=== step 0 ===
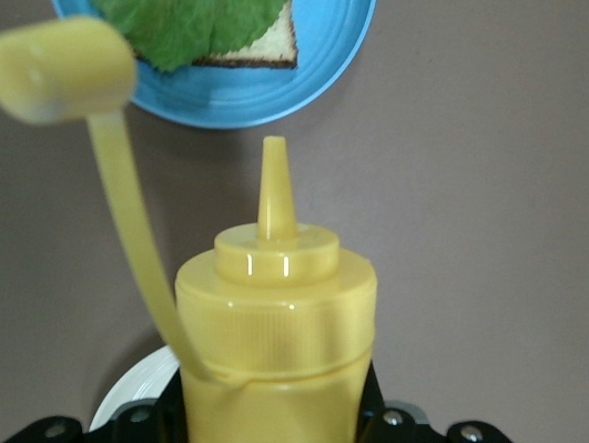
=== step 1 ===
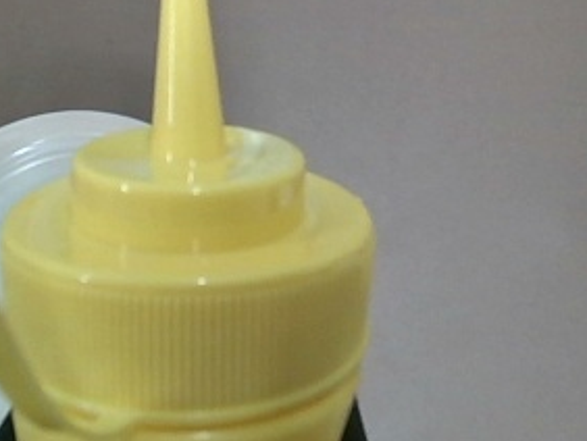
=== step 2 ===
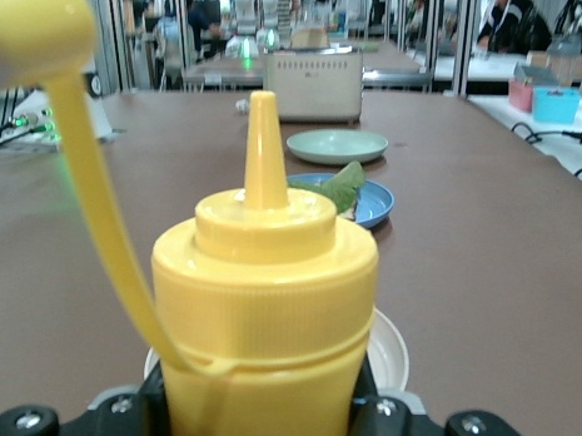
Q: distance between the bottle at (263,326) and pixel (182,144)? approx 98.4 centimeters
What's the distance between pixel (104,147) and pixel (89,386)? It's about 73.5 centimeters.
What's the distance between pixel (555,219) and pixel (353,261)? The distance is about 65.6 centimeters.
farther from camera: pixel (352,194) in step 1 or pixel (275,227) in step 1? Looks like pixel (352,194) in step 1.
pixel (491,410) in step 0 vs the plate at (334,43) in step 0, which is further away Pixel (491,410) in step 0, by depth.
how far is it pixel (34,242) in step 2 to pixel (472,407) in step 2 Roughly 52.9 centimeters.
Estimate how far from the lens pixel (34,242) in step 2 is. Maybe 61.0 centimeters.
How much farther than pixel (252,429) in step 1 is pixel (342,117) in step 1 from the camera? Roughly 34.0 centimeters farther from the camera.
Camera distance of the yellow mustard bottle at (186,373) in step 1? Maybe 10.1 centimeters.
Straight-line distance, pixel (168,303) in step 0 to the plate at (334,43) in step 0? Approximately 23.7 centimeters.
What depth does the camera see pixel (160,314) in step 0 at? Around 9.5 centimeters.
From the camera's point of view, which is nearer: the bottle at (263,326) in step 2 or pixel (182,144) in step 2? The bottle at (263,326) in step 2 is closer.
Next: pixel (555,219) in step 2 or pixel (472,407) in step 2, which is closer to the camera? That would be pixel (472,407) in step 2.
